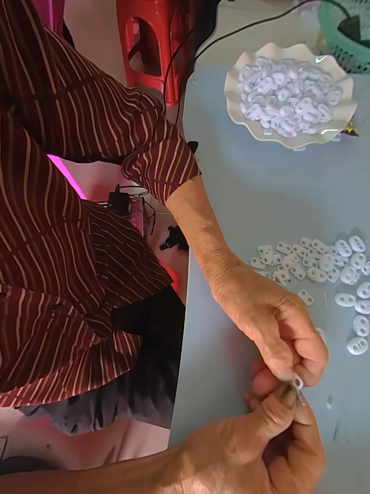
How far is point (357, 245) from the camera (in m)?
0.263
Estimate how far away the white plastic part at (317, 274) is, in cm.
25.5
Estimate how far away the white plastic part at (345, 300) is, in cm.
24.6
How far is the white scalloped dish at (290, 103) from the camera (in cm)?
30.6
